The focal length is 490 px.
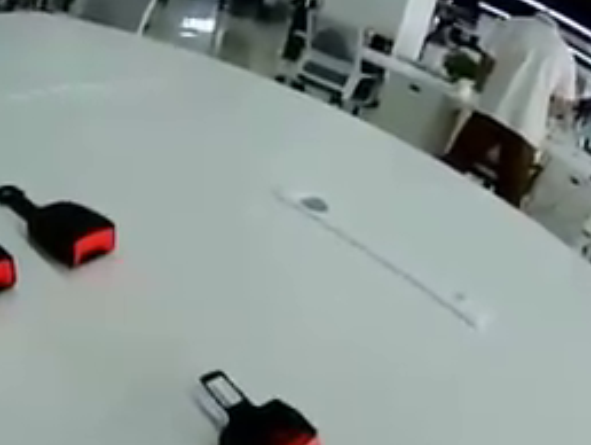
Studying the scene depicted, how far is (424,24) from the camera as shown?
4792 mm

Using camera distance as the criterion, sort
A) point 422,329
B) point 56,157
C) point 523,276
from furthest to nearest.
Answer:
point 523,276 → point 56,157 → point 422,329

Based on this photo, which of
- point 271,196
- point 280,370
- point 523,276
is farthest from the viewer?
point 523,276

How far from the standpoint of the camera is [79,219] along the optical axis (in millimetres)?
376

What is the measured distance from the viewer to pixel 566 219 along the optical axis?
2.722 metres

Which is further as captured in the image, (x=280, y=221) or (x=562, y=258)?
(x=562, y=258)

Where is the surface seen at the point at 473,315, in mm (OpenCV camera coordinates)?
(213, 97, 536)

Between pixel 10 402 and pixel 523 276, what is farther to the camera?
pixel 523 276

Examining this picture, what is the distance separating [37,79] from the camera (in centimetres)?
80.5

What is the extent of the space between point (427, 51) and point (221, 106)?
4.596m

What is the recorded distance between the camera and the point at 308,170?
2.437 ft

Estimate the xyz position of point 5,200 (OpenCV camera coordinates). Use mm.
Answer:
(-277, -30, 411)

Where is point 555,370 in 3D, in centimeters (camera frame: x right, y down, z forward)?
(32.6, 15.4, 50.7)

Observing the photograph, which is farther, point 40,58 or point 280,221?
point 40,58

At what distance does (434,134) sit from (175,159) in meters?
2.743

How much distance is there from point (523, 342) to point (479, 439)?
208 millimetres

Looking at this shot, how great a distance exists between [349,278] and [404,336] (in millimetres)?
87

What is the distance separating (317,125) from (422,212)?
0.343 m

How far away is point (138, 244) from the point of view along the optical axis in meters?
0.427

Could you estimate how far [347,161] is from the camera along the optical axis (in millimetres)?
847

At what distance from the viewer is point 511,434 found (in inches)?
14.98

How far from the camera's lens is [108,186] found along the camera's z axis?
1.656 feet

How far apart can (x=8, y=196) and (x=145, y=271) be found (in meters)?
0.170
